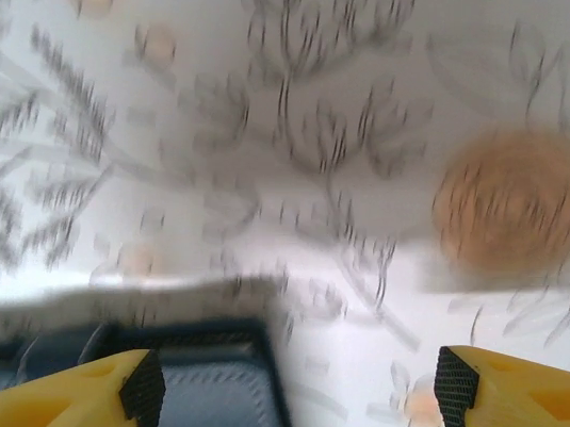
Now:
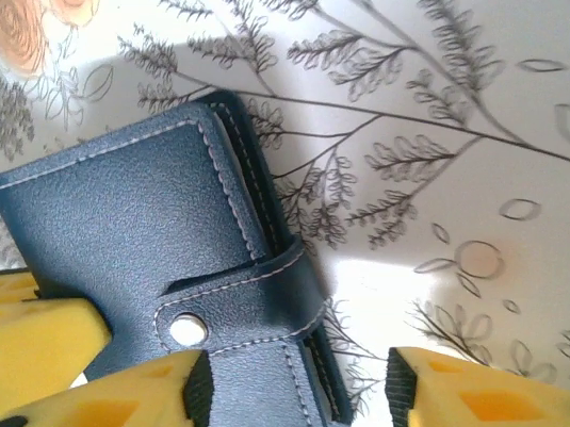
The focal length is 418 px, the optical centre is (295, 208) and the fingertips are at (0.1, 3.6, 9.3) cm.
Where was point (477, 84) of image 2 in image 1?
[101, 126]
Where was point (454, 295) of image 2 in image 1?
[125, 291]
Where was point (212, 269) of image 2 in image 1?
out of view
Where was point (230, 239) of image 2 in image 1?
out of view
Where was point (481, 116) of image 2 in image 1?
[110, 153]
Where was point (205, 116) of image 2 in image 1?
out of view
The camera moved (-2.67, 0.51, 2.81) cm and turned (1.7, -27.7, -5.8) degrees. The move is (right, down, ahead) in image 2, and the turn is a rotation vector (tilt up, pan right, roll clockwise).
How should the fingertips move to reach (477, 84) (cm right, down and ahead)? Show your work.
In image 1: (101, 126)
Lens distortion: small
Without the rotation = (101, 126) rotated by (-1.7, 27.7, 5.8) degrees = (323, 138)
Shift in x = 323 - 477 = -154 px
Pixels from centre = 323 - 295 = 28 px
Depth = (focal length * move right - pixels from centre * move ahead) / shift = (418 * (-2.67) - 28 * 2.81) / (-154) = (-1116.06 - 78.68) / (-154) = -1194.74 / (-154) = 7.8 cm
Right of the camera = (x - centre x) * depth / focal length = (477 - 295) * 7.8 / 418 = 3.4 cm
Down from the camera = (y - centre y) * depth / focal length = (84 - 208) * 7.8 / 418 = -2.3 cm
Offset = (right, down, depth) - fingertips = (3.4, -2.3, 7.8) - (0.1, 3.6, 9.3) = (3.3, -5.9, -1.5) cm
Is that point where the fingertips would close? no
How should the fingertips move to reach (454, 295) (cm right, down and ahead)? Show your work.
In image 1: (125, 291)
Lens distortion: small
Without the rotation = (125, 291) rotated by (-1.7, 27.7, 5.8) degrees = (328, 291)
Shift in x = 328 - 454 = -126 px
Pixels from centre = 328 - 295 = 33 px
Depth = (focal length * move right - pixels from centre * move ahead) / shift = (418 * (-2.67) - 33 * 2.81) / (-126) = (-1116.06 - 92.73) / (-126) = -1208.79 / (-126) = 9.6 cm
Right of the camera = (x - centre x) * depth / focal length = (454 - 295) * 9.6 / 418 = 3.7 cm
Down from the camera = (y - centre y) * depth / focal length = (295 - 208) * 9.6 / 418 = 2.0 cm
Offset = (right, down, depth) - fingertips = (3.7, 2.0, 9.6) - (0.1, 3.6, 9.3) = (3.6, -1.6, 0.3) cm
Is that point where the fingertips would close? maybe
